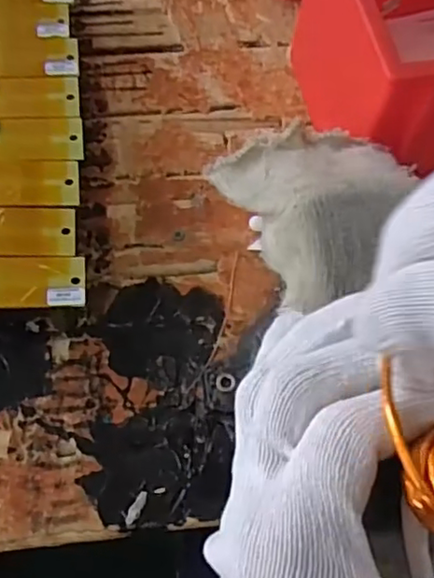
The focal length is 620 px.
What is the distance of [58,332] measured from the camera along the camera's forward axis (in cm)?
36.4

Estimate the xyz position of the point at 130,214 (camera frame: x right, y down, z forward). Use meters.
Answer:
(-0.057, -0.048, 0.410)

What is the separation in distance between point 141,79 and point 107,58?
3.1 cm

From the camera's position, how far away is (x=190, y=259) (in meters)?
0.399

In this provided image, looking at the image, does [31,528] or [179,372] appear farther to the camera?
[179,372]

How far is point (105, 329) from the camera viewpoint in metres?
0.368

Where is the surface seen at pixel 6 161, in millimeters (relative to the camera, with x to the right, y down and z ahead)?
(-126, -75, 377)

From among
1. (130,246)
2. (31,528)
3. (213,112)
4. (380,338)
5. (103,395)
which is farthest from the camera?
(213,112)

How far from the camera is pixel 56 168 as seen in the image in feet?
1.244

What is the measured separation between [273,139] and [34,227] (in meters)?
0.142

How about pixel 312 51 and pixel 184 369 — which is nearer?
pixel 184 369

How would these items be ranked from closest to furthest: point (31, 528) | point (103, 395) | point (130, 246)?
point (31, 528) < point (103, 395) < point (130, 246)

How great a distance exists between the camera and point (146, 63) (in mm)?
475

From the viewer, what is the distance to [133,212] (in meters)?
0.411

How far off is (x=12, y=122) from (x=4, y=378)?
15.9 cm

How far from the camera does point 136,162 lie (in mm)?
430

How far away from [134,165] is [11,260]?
121 millimetres

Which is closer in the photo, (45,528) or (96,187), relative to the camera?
(45,528)

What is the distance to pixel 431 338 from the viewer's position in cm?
18.1

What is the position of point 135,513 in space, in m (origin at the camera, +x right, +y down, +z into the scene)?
(-0.044, 0.120, 0.321)

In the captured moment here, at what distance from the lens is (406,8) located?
0.473 meters

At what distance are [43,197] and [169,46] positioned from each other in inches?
7.23

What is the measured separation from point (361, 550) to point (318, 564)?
15mm
